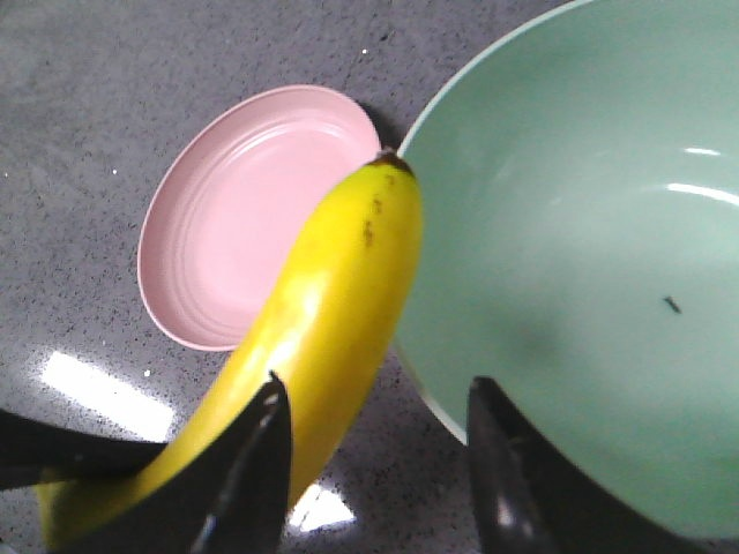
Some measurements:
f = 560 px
Depth-wise, of point (247, 481) and point (664, 392), the nearer is point (247, 481).
Between point (471, 324) and point (122, 446), the one that lies farther from the camera is point (471, 324).
Point (111, 169) is at a depth of 52.6 cm.
The distance between the lens and point (486, 162) is 27.5 cm.
Between point (122, 446) and point (657, 440), the distance is 19.8 cm.
